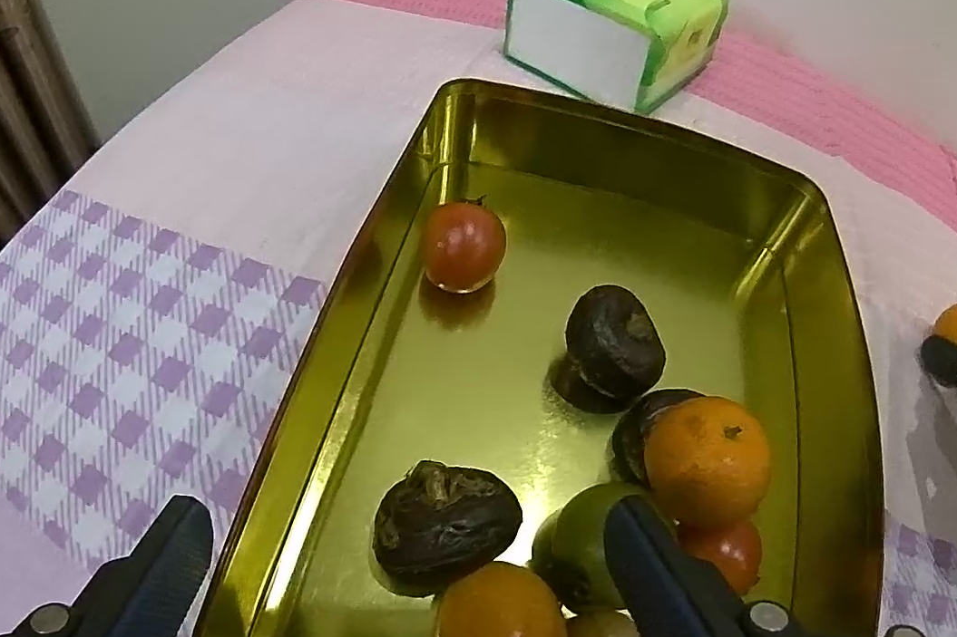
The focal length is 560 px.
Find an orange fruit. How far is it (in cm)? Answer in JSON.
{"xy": [707, 452], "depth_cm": 12.6}
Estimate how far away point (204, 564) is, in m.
0.100
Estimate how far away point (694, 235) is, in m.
0.230
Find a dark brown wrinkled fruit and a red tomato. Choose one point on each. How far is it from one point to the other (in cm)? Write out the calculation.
Dark brown wrinkled fruit: at (444, 521), depth ≈ 13.6 cm
Red tomato: at (464, 239), depth ≈ 19.4 cm
Offset in the image plane ≈ 8.3 cm
Depth offset = 19.4 − 13.6 = 5.8 cm
Total distance = √(offset in the image plane² + depth offset²) = √(8.3² + 5.8²) = 10.1 cm
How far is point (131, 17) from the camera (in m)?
0.635
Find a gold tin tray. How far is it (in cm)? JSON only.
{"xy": [727, 243], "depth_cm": 22.8}
